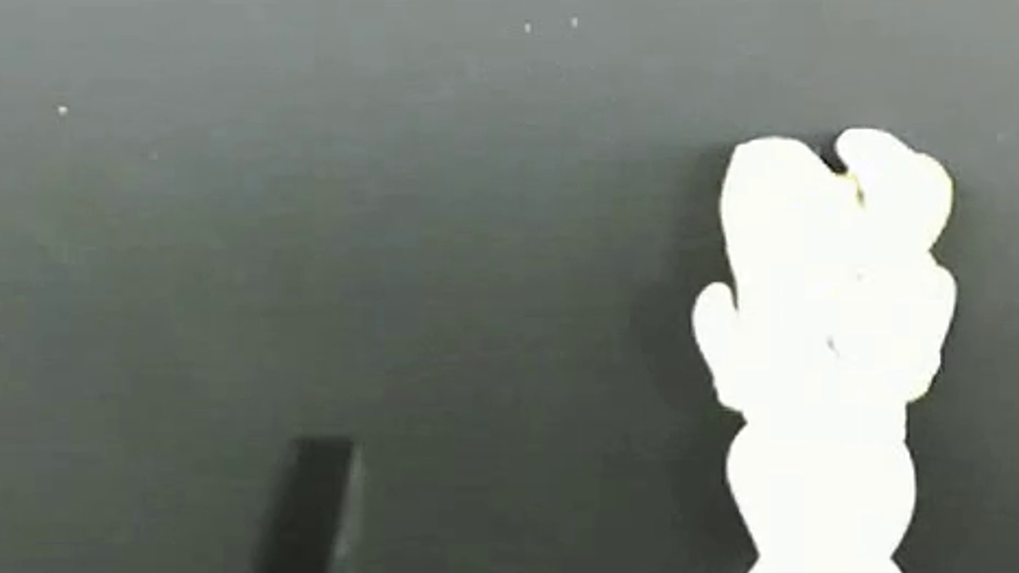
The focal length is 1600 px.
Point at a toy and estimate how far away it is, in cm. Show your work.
Position in the image: (825, 370)
Endpoints: (715, 395), (927, 390)
Apparent size = √((927 - 715)² + (395 - 390)²) = 212 px
True size ≈ 4.0 cm
Depth = focal length · true size / apparent size = 1600 · 4.0 / 212 = 30.2 cm
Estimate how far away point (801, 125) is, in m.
0.298
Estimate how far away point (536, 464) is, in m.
0.323
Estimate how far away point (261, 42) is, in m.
0.302
